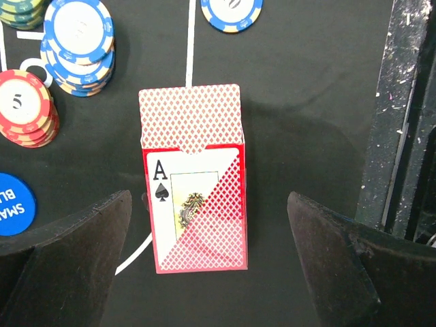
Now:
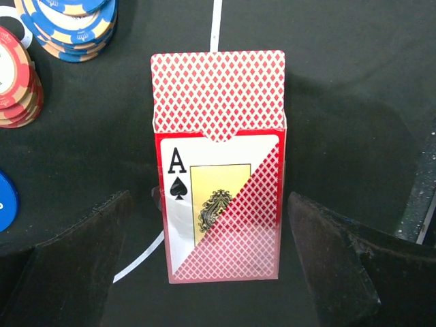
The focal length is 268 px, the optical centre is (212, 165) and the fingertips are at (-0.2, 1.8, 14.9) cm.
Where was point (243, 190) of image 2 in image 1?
[213, 192]
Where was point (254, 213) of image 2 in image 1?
[223, 212]
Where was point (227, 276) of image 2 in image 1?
[204, 266]
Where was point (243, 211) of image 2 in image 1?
[214, 210]
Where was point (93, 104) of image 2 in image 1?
[96, 128]
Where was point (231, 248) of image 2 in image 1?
[206, 242]
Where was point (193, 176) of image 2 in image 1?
[172, 182]
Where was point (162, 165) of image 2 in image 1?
[148, 173]
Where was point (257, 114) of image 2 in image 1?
[221, 132]
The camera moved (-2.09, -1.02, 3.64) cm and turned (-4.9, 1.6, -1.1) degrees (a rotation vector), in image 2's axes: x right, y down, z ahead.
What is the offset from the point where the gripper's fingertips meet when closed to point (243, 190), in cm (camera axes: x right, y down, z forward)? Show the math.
In image 1: (213, 192)
Lens distortion: small
Without the rotation = (213, 192) rotated by (4.9, -1.6, 1.1) degrees = (205, 169)
Shift in x = 205 - 243 = -38 px
Pixels from centre = 205 - 212 = -7 px
Depth = (focal length × move right - pixels from centre × move ahead) / shift = (268 × (-2.09) - (-7) × 3.64) / (-38) = (-560.12 - (-25.48)) / (-38) = -534.64 / (-38) = 14.1 cm
Right of the camera = (x - centre x) × depth / focal length = (243 - 212) × 14.1 / 268 = 1.6 cm
Down from the camera = (y - centre y) × depth / focal length = (190 - 165) × 14.1 / 268 = 1.3 cm
From the fingertips = (right, down, depth) - fingertips = (1.6, 1.3, 14.1) - (-0.2, 1.8, 14.9) = (1.8, -0.5, -0.8) cm
Would the fingertips close on that exact spot? yes
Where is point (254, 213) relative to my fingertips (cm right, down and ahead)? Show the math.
In image 1: (223, 212)
Lens distortion: small
Without the rotation = (223, 212) rotated by (4.9, -1.6, 1.1) degrees = (215, 189)
Shift in x = 215 - 254 = -39 px
Pixels from centre = 215 - 212 = 3 px
Depth = (focal length × move right - pixels from centre × move ahead) / shift = (268 × (-2.09) - 3 × 3.64) / (-39) = (-560.12 - 10.92) / (-39) = -571.04 / (-39) = 14.6 cm
Right of the camera = (x - centre x) × depth / focal length = (254 - 212) × 14.6 / 268 = 2.3 cm
Down from the camera = (y - centre y) × depth / focal length = (213 - 165) × 14.6 / 268 = 2.6 cm
From the fingertips = (right, down, depth) - fingertips = (2.3, 2.6, 14.6) - (-0.2, 1.8, 14.9) = (2.5, 0.8, -0.3) cm
Would the fingertips close on that exact spot? maybe
